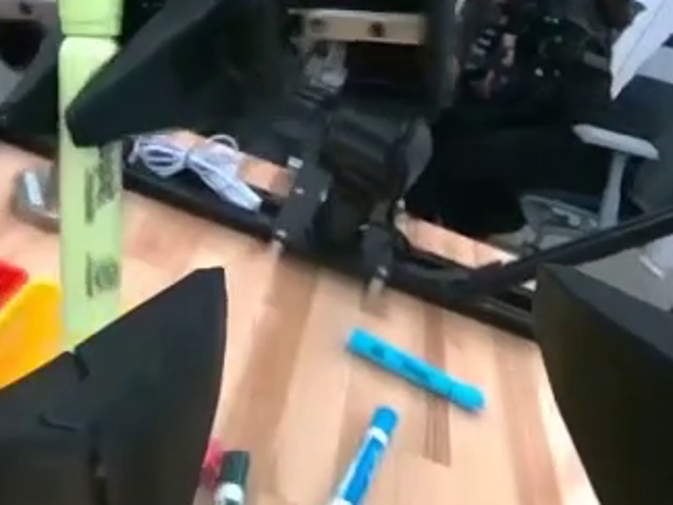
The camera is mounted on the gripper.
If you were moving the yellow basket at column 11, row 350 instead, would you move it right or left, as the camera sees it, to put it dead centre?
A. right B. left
A
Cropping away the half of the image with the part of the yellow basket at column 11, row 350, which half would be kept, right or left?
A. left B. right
B
